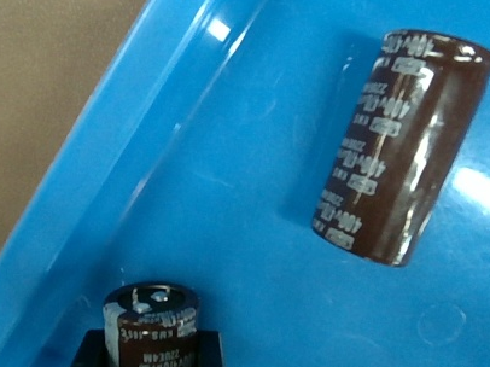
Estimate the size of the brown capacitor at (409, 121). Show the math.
Real span ≈ 6.0 cm
Endpoints: (351, 252), (447, 36)
Span in the image = √((447 − 351)² + (252 − 36)²) = 236 px
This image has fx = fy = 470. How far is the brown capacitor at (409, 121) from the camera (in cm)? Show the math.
Depth = focal length × real span ÷ span in the image = 470 × 6.0 ÷ 236 = 11.9 cm
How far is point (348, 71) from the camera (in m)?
0.145
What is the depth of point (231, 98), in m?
0.147
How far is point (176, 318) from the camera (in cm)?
13.5
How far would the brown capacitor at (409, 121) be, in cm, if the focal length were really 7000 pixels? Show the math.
Depth = focal length × real span ÷ span in the image = 7000 × 6.0 ÷ 236 = 178.0 cm
